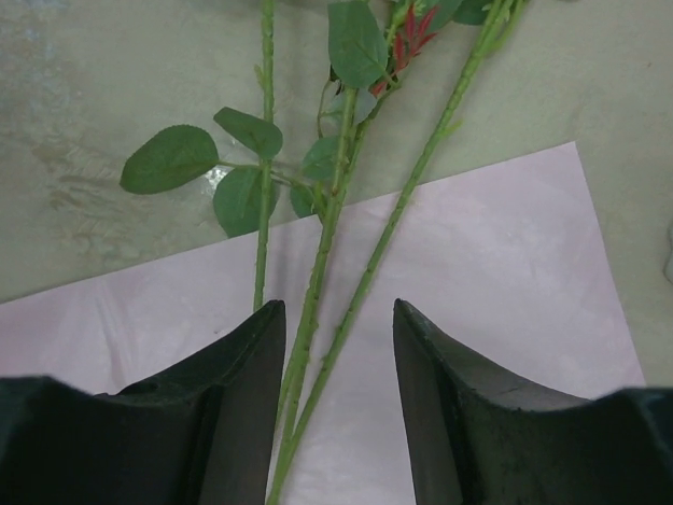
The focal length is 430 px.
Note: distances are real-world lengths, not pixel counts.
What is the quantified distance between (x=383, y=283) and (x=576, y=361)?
11.5 cm

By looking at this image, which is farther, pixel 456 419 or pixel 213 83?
pixel 213 83

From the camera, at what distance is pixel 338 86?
23.0 cm

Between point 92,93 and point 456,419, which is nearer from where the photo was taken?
point 456,419

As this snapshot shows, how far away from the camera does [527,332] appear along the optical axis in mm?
230

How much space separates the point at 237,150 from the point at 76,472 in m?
0.212

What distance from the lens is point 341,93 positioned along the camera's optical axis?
207mm

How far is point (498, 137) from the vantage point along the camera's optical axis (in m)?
0.230

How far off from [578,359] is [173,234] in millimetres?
235

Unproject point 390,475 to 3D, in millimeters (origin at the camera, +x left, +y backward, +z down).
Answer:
(-30, -233, 124)

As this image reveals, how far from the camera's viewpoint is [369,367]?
0.233 m

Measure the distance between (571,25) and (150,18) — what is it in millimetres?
231

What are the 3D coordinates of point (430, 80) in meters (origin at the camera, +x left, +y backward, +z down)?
(-0.051, -0.231, -0.094)

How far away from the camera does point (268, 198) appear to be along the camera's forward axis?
22.6 cm

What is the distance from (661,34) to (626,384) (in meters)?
0.193

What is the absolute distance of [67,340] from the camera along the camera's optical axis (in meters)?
0.236

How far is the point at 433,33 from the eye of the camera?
0.651ft

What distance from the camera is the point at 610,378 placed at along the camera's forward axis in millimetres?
229

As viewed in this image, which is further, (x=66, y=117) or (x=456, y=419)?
(x=66, y=117)

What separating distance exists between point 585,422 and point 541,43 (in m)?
0.248

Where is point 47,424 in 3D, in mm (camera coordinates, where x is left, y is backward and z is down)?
(24, -35, 14)
